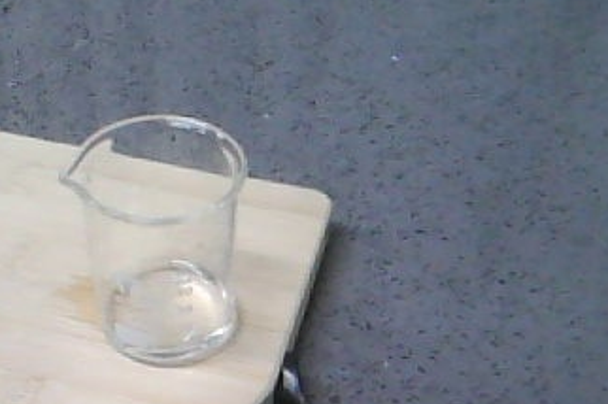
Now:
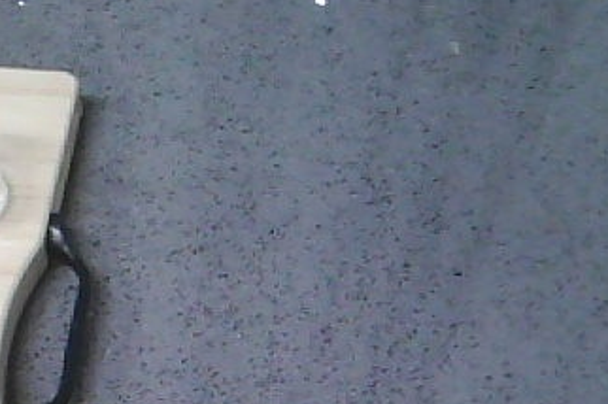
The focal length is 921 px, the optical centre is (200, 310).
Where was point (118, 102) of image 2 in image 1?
[371, 235]
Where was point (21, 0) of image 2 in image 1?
[266, 113]
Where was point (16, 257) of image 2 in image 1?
[238, 401]
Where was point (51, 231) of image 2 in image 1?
[284, 375]
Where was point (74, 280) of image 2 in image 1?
out of view
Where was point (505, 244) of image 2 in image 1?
out of view
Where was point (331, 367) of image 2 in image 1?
out of view
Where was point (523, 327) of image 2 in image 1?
out of view
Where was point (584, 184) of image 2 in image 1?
out of view
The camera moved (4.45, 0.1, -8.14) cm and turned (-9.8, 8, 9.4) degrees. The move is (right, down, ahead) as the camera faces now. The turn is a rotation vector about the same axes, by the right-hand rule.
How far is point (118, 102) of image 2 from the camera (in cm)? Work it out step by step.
Match in image 1: (371, 235)
Lens distortion: small
With the camera's turn undone = (371, 235) rotated by (9.8, -8, -9.4) degrees = (216, 58)
Shift in x = 216 − 118 = 98 px
Pixels from centre = 216 − 200 = 16 px
Depth = (focal length × move right − pixels from centre × move ahead) ÷ shift = (921 × 4.45 − 16 × (-8.14)) ÷ 98 = (4098.45 − (-130.24)) ÷ 98 = 4228.69 ÷ 98 = 43.1 cm
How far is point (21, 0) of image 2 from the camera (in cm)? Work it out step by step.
Match in image 1: (266, 113)
Lens distortion: small
With the camera's turn undone = (266, 113) rotated by (9.8, -8, -9.4) degrees = (89, -58)
Shift in x = 89 − 21 = 68 px
Pixels from centre = 89 − 200 = -111 px
Depth = (focal length × move right − pixels from centre × move ahead) ÷ shift = (921 × 4.45 − (-111) × (-8.14)) ÷ 68 = (4098.45 − 903.54) ÷ 68 = 3194.91 ÷ 68 = 47.0 cm
